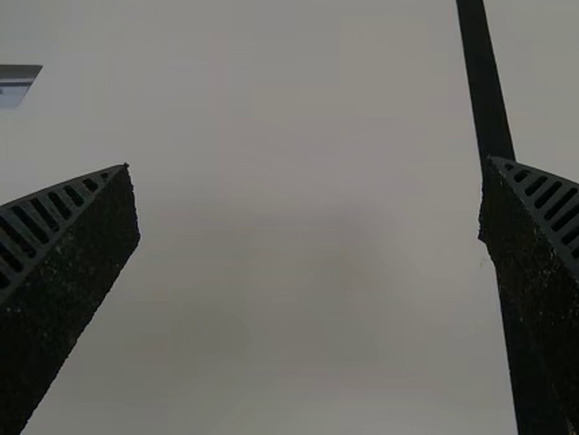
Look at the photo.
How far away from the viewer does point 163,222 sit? 34.2cm.
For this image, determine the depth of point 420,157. 35.5cm.
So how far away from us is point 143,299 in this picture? 31.3cm.
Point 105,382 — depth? 28.8cm.
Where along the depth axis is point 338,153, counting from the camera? 36.3cm.
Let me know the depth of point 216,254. 32.5cm.
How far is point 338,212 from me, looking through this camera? 33.5cm.
